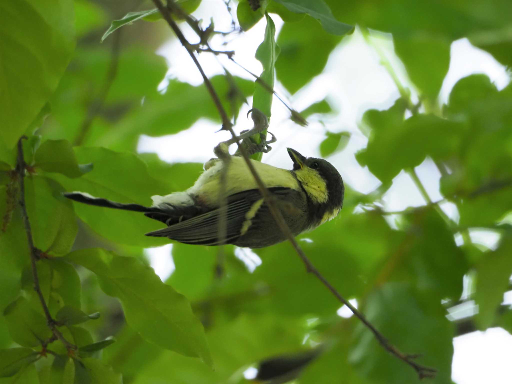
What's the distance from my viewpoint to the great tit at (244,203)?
16.1 in
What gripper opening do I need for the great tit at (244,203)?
1.8 in
